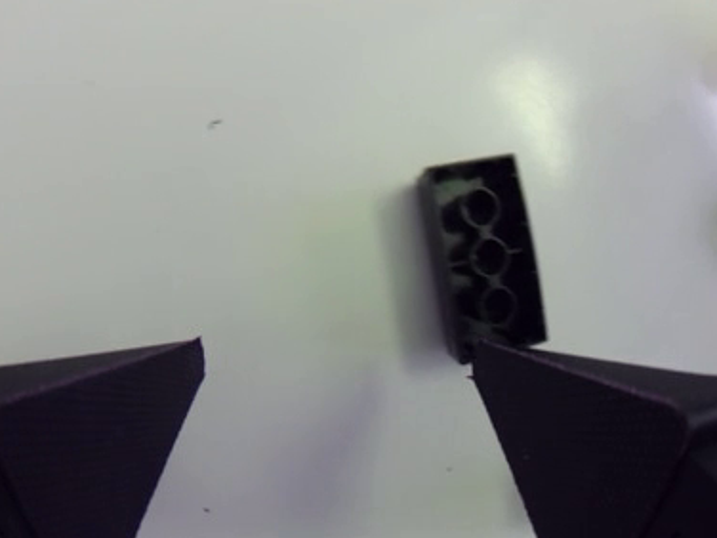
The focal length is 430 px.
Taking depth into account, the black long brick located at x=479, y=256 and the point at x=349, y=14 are 10.7 centimeters apart.
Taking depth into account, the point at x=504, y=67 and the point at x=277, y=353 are 14.1 centimeters apart.
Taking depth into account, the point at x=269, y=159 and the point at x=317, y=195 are 2.2 centimeters apart.
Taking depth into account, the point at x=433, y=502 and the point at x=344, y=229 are 11.4 centimeters apart.
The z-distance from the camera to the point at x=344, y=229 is 15.2 centimeters.
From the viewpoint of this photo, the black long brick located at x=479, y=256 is 13.5 centimeters away.
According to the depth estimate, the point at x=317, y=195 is 15.2 centimeters from the camera.
